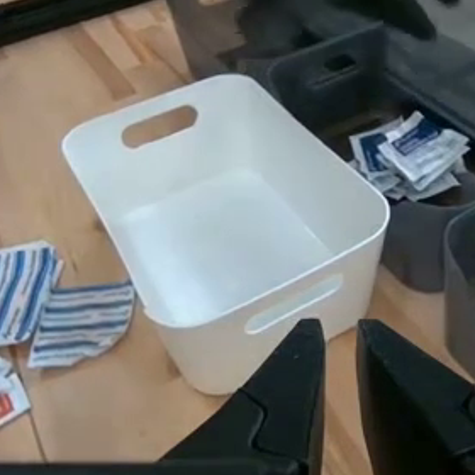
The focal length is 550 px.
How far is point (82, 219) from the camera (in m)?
0.421
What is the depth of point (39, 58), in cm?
60.7
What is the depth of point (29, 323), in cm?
35.0
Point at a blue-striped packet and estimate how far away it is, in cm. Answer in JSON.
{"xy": [85, 323], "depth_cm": 35.0}
